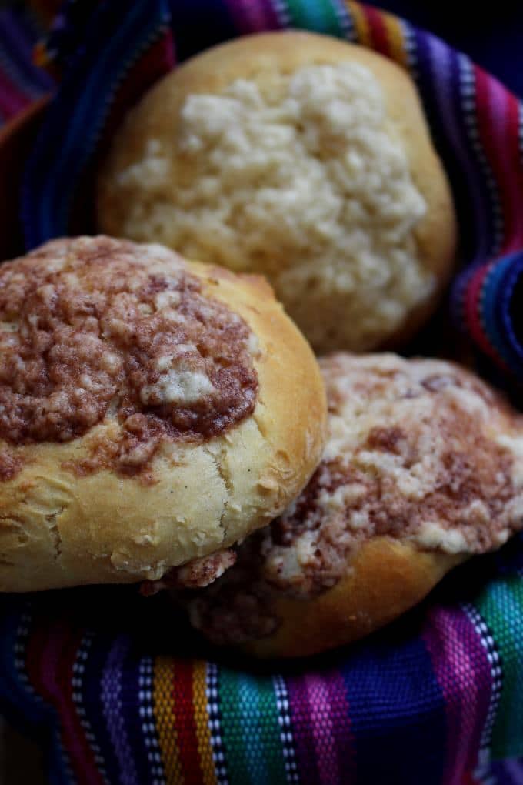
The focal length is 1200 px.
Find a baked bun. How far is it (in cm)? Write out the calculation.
Location: (291, 182)
Edge pixels: (141, 101), (448, 267)
Apparent span = √((448 − 141)² + (267 − 101)²) = 349 px
Actual span ≈ 9.8 cm
Depth = focal length × actual span / apparent span = 1200 × 9.8 / 349 = 33.7 cm
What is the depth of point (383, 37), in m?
0.360
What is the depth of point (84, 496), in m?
0.262
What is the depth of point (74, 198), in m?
0.362
